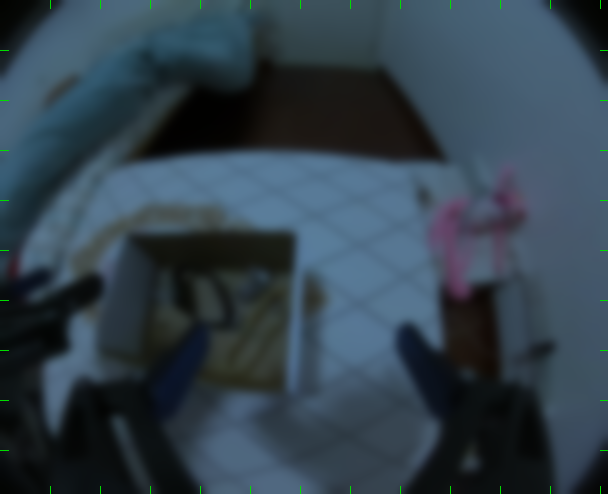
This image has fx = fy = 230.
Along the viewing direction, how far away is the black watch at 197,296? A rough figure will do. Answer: 23 centimetres
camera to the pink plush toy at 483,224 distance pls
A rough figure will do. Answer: 52 centimetres
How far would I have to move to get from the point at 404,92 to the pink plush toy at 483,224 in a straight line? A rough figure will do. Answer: 123 centimetres
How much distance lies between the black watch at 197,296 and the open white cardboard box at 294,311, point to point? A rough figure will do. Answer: 13 centimetres
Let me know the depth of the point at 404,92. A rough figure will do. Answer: 119 centimetres
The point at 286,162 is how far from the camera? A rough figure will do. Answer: 32 centimetres
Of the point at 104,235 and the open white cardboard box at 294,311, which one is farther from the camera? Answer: the point at 104,235
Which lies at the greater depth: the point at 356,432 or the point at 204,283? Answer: the point at 204,283
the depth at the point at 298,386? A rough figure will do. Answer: 20 centimetres
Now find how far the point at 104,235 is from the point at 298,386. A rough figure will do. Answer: 35 centimetres
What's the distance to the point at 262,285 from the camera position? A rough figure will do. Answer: 23 centimetres
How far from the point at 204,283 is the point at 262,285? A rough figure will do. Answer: 7 centimetres
